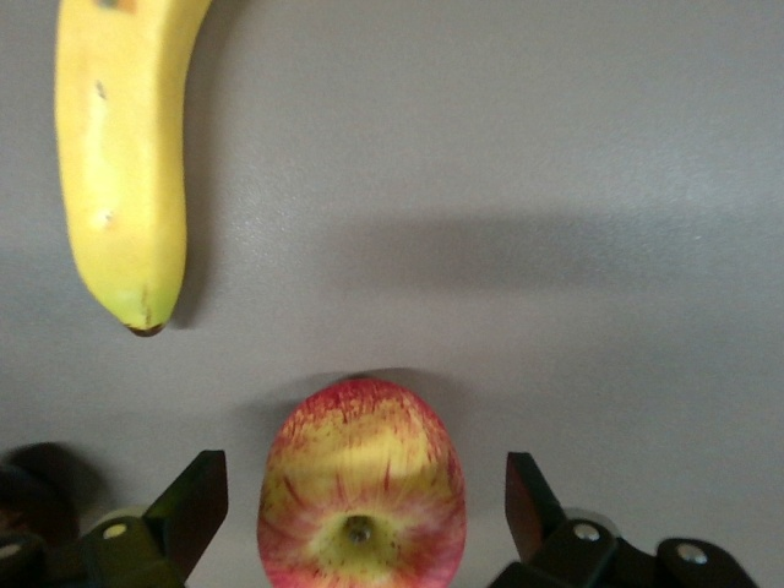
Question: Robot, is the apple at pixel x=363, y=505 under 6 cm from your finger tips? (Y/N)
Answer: Y.

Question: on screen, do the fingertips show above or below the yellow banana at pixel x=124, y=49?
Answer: Below.

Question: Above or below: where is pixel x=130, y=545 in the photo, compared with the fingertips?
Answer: Below.

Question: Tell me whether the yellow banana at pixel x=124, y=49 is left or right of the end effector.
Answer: left

